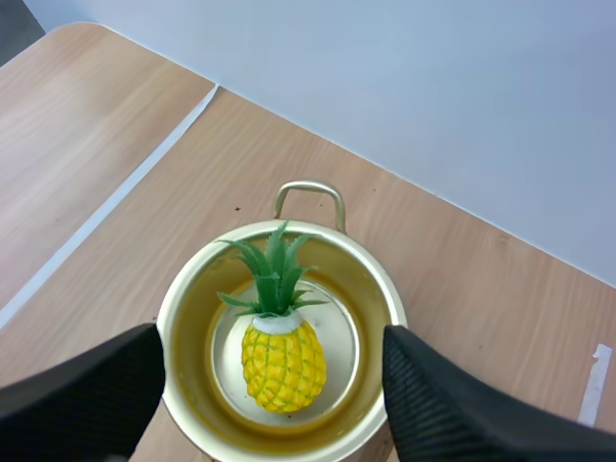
Guess how far the little yellow toy pineapple at (283, 365) is from the lens. In millimeters, please. A rough figure will do. Just the number.
259
Guess how far the point at (555, 339) is from the lens. In millimeters, please. A rough figure will do. Just the number.
331
Guess how far the point at (161, 149) is from the lens. In millimeters, please. A rough figure will do. Just the number.
405
Guess how far the point at (316, 162) is from the lens. In millimeters, please. A rough figure will do. Just the number.
404
Guess how far the point at (602, 137) is from the lens. In millimeters, please. A rough figure will do. Just the number.
248
Guess how far the point at (23, 117) is from the lens. In millimeters, please. A rough figure will do. Just the number.
417
How far back from the lens is the point at (91, 192), in millimeters? A rough figure will do. Just the number.
381
